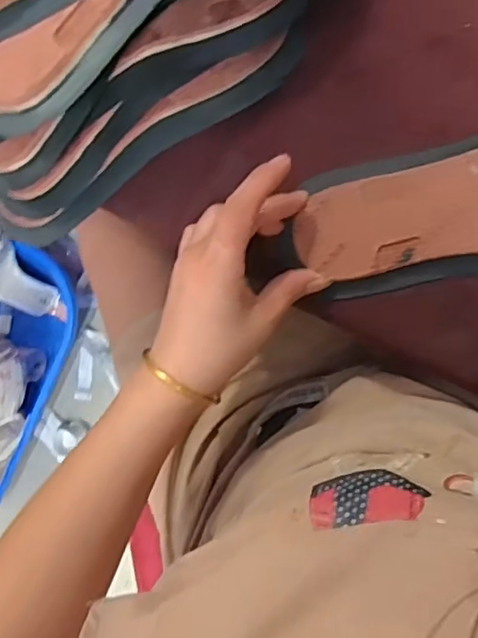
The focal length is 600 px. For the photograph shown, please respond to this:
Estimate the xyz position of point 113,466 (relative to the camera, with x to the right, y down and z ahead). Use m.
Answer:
(-0.070, 0.081, 0.351)

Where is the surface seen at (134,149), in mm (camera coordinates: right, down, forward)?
(-70, -114, 399)

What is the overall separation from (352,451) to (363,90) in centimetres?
23.4

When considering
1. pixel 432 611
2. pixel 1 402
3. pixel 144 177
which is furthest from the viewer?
pixel 1 402

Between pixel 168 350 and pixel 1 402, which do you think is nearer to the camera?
pixel 168 350

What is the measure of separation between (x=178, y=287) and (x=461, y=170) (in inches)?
7.32

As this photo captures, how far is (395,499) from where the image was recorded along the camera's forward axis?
326mm

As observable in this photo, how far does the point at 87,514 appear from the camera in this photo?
0.349 m

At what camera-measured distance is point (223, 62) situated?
14.80 inches

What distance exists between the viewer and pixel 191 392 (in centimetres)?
36.0

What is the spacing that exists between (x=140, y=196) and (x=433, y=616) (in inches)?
12.39

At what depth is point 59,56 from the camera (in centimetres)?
31.9

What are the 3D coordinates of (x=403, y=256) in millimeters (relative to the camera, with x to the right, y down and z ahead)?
(105, -41, 378)

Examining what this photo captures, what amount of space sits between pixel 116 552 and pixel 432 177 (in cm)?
29.4

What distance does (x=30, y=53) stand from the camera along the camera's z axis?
318 mm

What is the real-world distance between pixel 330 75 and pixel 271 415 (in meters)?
0.248

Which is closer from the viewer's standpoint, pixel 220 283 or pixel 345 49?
pixel 220 283

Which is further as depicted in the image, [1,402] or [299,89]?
[1,402]

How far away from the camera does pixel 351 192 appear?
37.4cm

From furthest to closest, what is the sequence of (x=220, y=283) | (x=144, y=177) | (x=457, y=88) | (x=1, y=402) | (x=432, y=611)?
1. (x=1, y=402)
2. (x=144, y=177)
3. (x=457, y=88)
4. (x=220, y=283)
5. (x=432, y=611)

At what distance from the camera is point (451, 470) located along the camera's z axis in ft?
1.173

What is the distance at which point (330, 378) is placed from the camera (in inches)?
18.93

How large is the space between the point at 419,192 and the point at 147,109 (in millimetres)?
183
